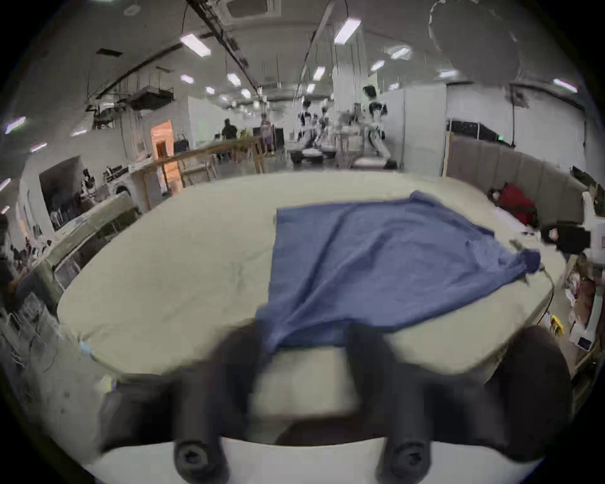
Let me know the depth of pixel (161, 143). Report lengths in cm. 490.3 cm
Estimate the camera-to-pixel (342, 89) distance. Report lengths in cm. 420.6 cm
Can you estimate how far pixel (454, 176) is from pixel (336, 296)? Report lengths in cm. 141.0 cm
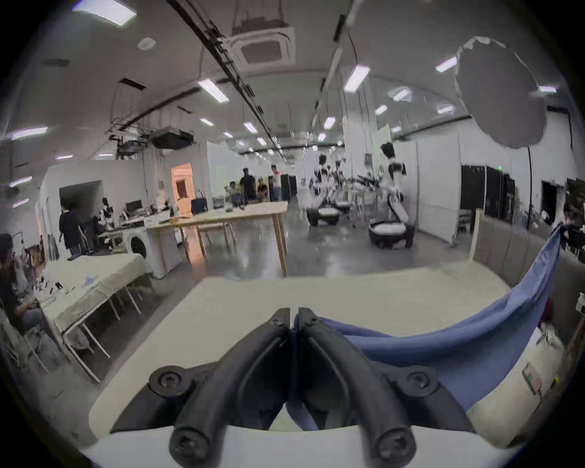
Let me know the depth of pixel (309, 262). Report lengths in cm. 223.1 cm
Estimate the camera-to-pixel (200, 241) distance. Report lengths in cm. 282.1 cm
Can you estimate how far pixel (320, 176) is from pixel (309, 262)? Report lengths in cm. 202.6 cm
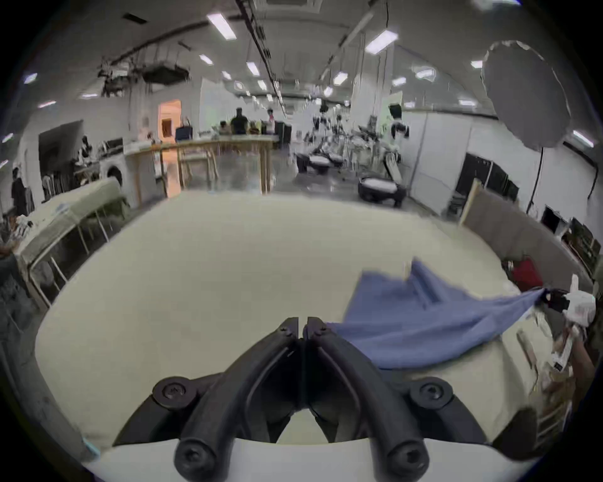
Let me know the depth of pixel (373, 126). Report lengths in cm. 450.0 cm
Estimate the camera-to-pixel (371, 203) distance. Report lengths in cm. 240.4 cm
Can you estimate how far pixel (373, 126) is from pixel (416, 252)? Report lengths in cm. 560.3 cm
